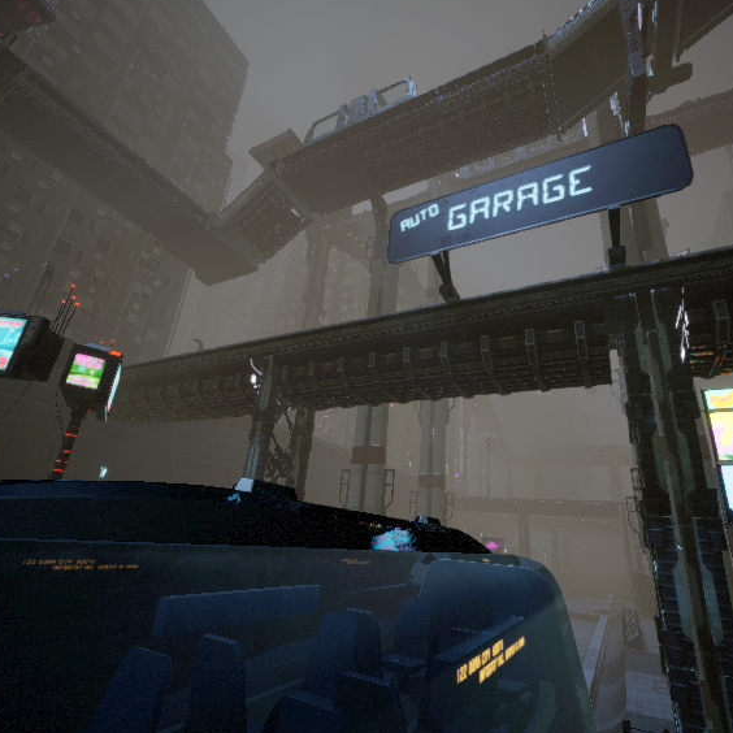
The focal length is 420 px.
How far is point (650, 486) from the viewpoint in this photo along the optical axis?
9.76 meters

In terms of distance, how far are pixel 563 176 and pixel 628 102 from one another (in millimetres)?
14872

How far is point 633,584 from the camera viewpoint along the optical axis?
154ft

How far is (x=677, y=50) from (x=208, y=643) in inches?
1336

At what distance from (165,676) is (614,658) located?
32.9 m

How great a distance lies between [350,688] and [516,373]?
38.2 ft

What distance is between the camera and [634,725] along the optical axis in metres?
13.1

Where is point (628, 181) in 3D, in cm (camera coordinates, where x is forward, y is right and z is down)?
(1000, 636, -448)

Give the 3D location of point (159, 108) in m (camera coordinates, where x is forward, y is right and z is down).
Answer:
(43.39, -20.94, -26.11)

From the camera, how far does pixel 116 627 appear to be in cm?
699

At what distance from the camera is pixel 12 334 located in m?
10.1

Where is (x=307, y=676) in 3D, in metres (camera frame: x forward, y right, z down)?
(3.96, -0.57, 2.99)

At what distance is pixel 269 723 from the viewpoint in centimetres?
195

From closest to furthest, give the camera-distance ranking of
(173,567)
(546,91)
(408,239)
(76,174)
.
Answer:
1. (173,567)
2. (408,239)
3. (546,91)
4. (76,174)

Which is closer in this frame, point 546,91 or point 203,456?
point 546,91

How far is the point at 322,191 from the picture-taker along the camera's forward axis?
32104mm

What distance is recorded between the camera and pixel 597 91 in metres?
24.8

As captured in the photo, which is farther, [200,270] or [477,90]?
[200,270]

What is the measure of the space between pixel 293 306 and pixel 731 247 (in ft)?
245

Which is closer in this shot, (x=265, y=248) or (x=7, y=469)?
(x=7, y=469)

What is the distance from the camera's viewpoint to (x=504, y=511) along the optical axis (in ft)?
204

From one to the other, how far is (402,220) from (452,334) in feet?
13.1

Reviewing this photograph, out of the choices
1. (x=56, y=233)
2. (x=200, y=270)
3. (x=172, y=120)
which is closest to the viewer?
(x=56, y=233)
